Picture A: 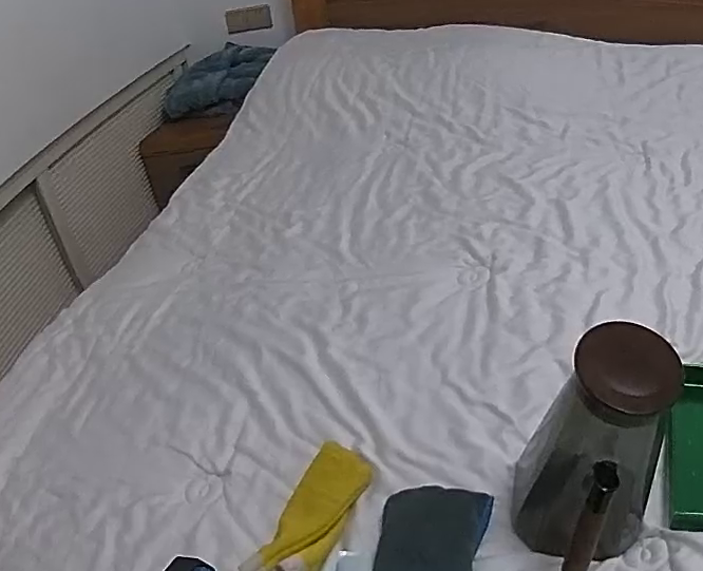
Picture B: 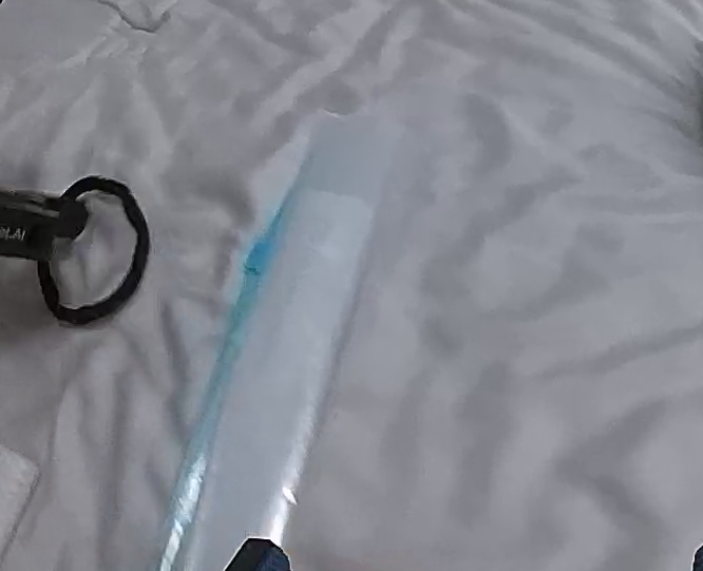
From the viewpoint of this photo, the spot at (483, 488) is 0.20 m away.
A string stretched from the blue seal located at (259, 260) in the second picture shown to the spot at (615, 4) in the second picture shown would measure 0.25 m.
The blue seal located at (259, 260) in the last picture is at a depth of 0.27 m.
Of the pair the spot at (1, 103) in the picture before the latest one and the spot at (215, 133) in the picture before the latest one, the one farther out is the spot at (215, 133) in the picture before the latest one.
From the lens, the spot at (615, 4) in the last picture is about 0.34 m away.
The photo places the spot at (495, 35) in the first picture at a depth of 1.68 m.
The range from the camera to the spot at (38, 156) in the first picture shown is 1.89 m.
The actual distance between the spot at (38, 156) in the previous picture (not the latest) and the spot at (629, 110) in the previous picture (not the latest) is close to 1.67 m.
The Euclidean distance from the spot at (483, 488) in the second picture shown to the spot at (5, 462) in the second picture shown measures 0.20 m.
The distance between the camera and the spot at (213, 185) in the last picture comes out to 0.31 m.
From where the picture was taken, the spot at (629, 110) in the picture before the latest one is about 1.38 m away.
